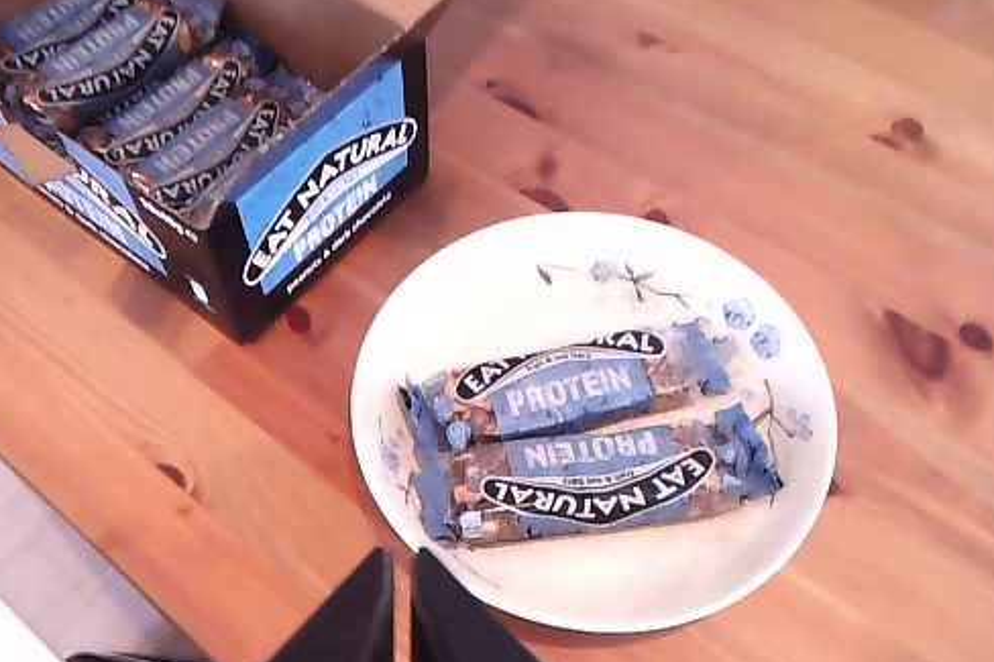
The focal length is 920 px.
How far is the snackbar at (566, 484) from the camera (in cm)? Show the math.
True size ≈ 13.9 cm
Edge pixels: (422, 506), (768, 454)
Apparent size = √((768 - 422)² + (506 - 454)²) = 350 px
Depth = focal length × true size / apparent size = 920 × 13.9 / 350 = 36.5 cm
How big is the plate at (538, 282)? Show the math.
True size ≈ 19.4 cm
Edge pixels: (358, 357), (828, 485)
Apparent size = √((828 - 358)² + (485 - 357)²) = 487 px
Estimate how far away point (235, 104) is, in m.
0.498
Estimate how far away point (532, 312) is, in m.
0.433
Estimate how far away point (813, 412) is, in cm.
37.1
